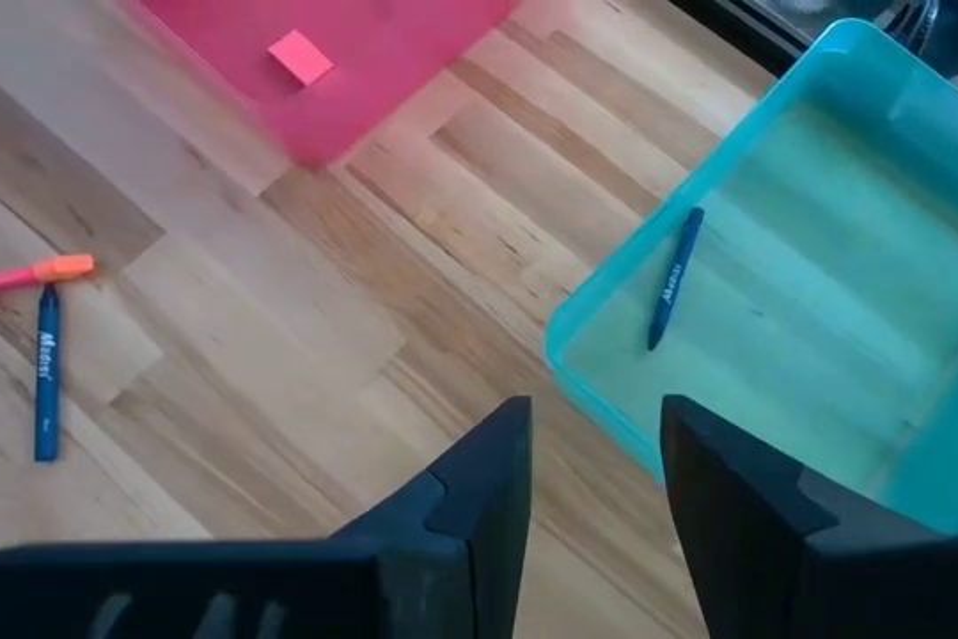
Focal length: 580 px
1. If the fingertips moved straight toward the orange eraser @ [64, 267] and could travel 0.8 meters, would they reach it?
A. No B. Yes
B
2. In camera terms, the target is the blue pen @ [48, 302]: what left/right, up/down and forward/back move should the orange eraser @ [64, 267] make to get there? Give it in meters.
0.004 meters left, 0.018 meters down, 0.005 meters back
